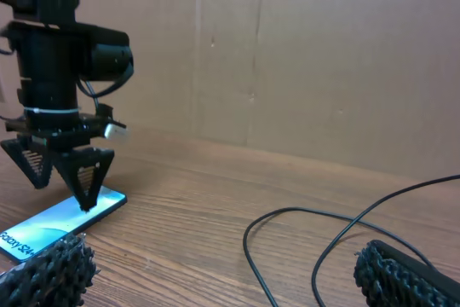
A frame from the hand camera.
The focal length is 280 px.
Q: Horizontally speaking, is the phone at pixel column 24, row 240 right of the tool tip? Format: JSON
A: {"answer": false}
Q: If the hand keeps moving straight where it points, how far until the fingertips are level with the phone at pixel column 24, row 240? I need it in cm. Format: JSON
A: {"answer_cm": 18.9}
